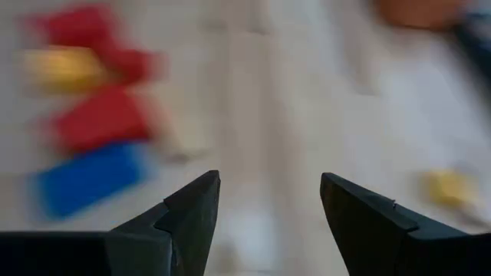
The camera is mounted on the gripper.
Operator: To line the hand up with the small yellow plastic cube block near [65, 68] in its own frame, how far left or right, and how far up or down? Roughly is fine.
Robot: 0.16 meters left, 0.04 meters up.
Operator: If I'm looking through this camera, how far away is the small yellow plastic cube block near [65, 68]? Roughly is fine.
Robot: About 0.20 meters.
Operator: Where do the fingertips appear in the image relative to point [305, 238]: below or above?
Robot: Above.
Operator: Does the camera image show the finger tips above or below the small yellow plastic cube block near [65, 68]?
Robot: Below.
